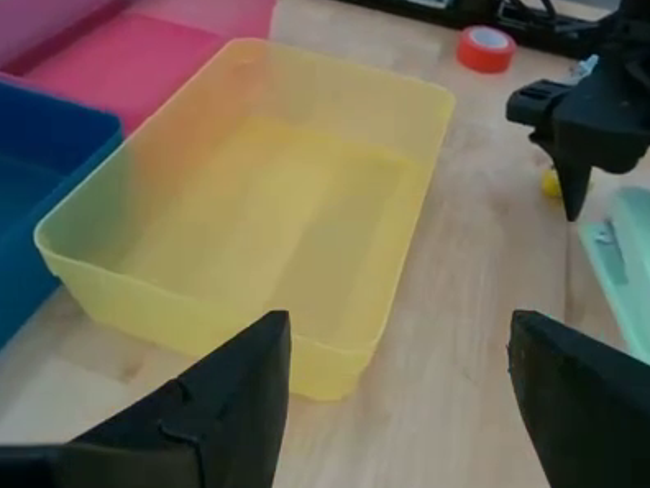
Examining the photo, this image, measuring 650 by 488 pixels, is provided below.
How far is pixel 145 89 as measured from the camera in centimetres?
47.9

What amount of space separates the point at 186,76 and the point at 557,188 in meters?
0.341

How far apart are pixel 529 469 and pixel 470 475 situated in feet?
0.107

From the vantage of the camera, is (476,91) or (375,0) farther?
(375,0)

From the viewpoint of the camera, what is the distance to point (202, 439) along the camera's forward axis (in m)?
0.061

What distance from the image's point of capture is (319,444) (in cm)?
27.6

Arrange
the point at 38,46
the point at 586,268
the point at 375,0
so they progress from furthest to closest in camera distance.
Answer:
1. the point at 375,0
2. the point at 38,46
3. the point at 586,268

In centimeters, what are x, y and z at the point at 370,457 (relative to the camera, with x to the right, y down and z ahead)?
(2.3, 10.9, 27.3)

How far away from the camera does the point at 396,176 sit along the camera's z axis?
0.427 metres

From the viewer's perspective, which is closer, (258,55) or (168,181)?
(168,181)

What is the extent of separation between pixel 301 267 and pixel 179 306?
11.0cm

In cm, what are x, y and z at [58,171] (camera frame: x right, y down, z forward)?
(-19.3, -5.2, 38.9)

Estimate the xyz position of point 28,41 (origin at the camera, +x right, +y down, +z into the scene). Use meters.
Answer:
(-0.261, -0.178, 0.472)

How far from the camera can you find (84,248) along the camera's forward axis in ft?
1.026

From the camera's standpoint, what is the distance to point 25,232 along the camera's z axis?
28.6 cm

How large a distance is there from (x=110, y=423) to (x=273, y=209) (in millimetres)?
328

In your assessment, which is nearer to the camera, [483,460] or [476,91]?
[483,460]

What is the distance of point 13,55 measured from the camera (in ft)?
1.513

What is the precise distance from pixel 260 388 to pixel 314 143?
0.379 m

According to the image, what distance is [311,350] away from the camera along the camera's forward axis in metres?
0.251

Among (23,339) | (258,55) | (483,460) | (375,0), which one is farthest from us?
(375,0)

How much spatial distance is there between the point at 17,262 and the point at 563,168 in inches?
14.03

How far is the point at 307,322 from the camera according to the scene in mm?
326
